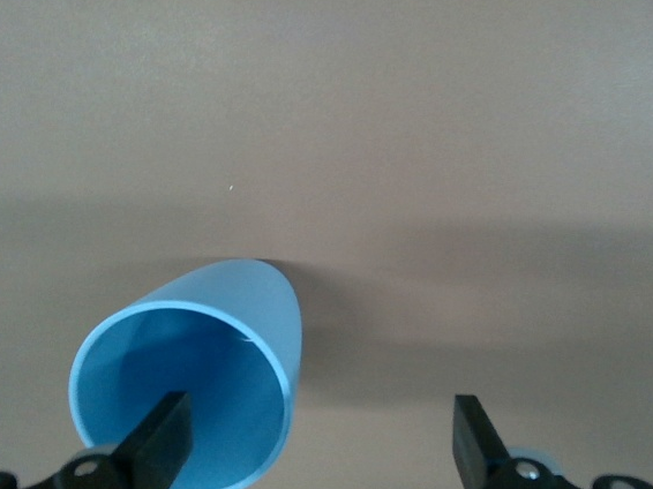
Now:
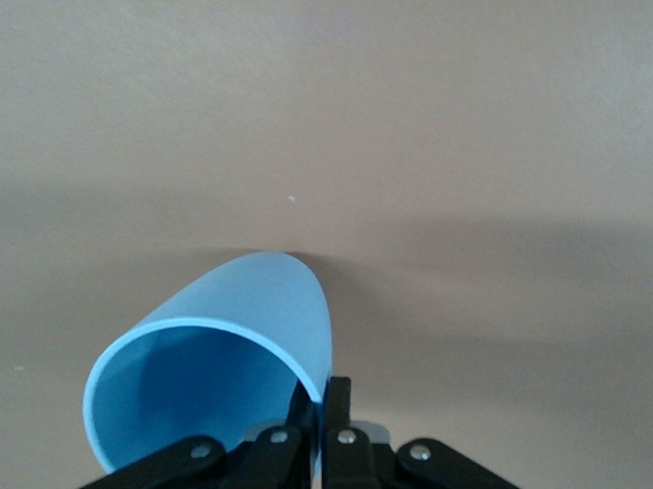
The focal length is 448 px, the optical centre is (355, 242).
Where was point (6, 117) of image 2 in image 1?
out of view
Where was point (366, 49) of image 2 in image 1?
[300, 39]
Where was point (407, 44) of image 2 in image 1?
[341, 33]
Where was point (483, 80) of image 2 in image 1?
[417, 67]
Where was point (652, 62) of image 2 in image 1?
[583, 46]
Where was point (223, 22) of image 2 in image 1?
[160, 16]
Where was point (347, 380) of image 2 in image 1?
on the gripper
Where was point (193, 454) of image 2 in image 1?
on the gripper
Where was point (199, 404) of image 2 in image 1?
[125, 387]
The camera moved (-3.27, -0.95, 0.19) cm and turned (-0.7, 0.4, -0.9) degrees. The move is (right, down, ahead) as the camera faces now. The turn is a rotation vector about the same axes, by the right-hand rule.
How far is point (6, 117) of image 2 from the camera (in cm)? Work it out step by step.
Match in image 1: out of view, so can't triangulate
Depth: about 23.4 cm
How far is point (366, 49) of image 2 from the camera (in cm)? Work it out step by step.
Match in image 1: (300, 39)
Lens distortion: small
Corrected for the turn = (300, 39) rotated by (0.7, -0.4, 0.9) degrees = (300, 31)
Parallax in x = 300 - 366 = -66 px
Pixels from centre = 300 - 355 = -55 px
Depth = (focal length * move right - pixels from centre * move ahead) / parallax = (448 * (-3.27) - (-55) * 0.19) / (-66) = (-1464.96 - (-10.45)) / (-66) = -1454.51 / (-66) = 22.0 cm
